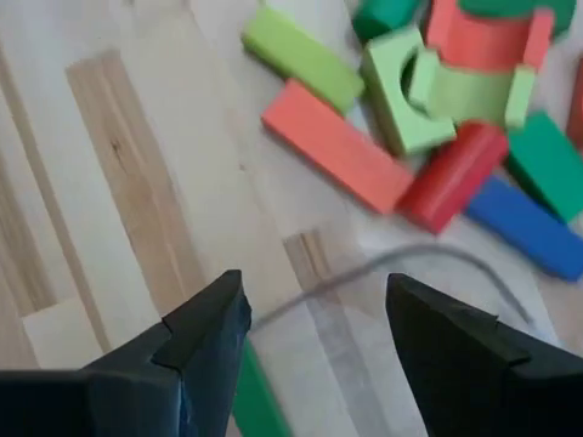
Whats the length of the green rectangular wooden block seen at [552, 174]
Give it in inches. Return JSON. Answer: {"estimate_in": 2.2}
Report the depth value at the orange-red block seen at [298, 117]. Give it in inches. Return JSON. Answer: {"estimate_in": 8.7}
What is the maximum extent of the orange-red block seen at [298, 117], in inches? Return JSON. Answer: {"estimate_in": 3.5}
How much is the width of the orange-red block seen at [298, 117], in inches? Return JSON. Answer: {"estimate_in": 1.1}
Length of the straight line joining the orange-red block seen at [298, 117] and the green rectangular wooden block seen at [552, 174], in inches? Return JSON. Answer: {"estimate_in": 5.6}
Where along the depth axis is the red arch block seen at [479, 44], counting from the camera, in inches? Return JSON. Answer: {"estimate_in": 8.5}
